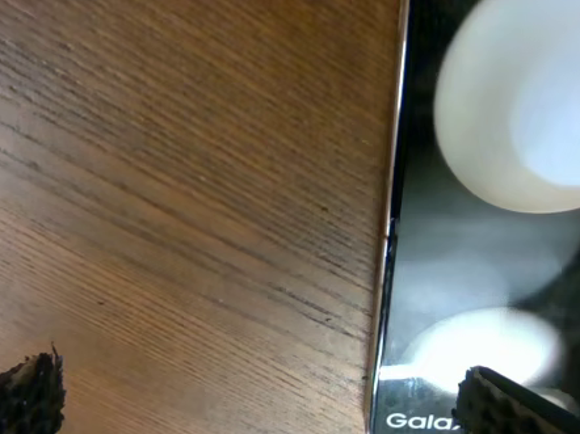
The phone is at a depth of 11.3 centimetres.
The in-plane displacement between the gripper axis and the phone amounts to 6.8 centimetres to the right and 0.9 centimetres up.
